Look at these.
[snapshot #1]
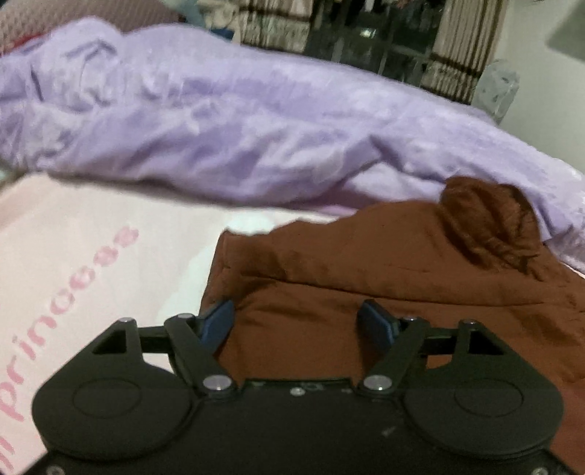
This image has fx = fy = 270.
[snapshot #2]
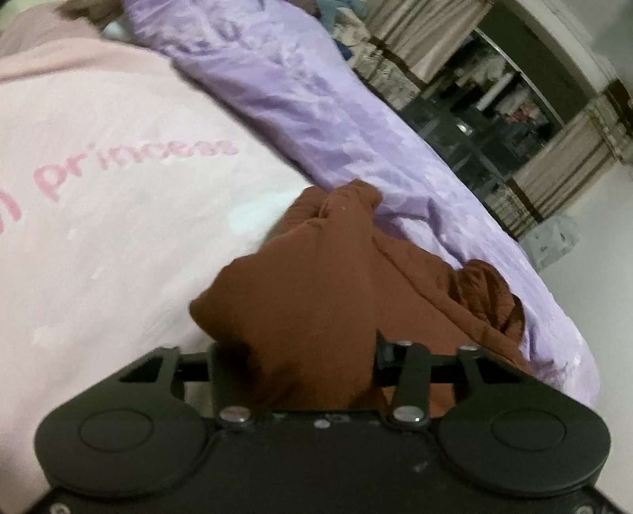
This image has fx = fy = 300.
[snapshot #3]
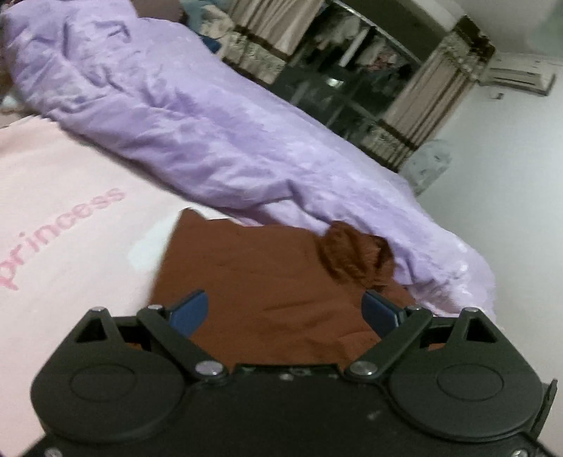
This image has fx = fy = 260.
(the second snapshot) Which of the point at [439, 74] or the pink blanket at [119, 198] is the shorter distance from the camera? pink blanket at [119, 198]
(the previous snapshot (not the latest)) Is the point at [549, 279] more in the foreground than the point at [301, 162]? nope
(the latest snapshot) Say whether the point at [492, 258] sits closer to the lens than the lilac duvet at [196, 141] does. nope
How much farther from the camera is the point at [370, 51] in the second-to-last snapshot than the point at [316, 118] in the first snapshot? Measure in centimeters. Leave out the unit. 138.9
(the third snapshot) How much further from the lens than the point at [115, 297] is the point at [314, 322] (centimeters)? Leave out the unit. 9.7
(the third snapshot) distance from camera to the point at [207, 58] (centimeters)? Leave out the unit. 115.4
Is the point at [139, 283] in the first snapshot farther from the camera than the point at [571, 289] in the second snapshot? nope
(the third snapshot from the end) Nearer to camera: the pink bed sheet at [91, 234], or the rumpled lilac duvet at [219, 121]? pink bed sheet
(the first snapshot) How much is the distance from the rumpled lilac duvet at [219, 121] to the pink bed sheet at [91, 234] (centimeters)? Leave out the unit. 18.5
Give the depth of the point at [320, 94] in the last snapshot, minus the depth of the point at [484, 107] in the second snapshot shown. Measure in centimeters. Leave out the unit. 60.9
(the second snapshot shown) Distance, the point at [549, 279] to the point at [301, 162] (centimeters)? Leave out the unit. 246.2
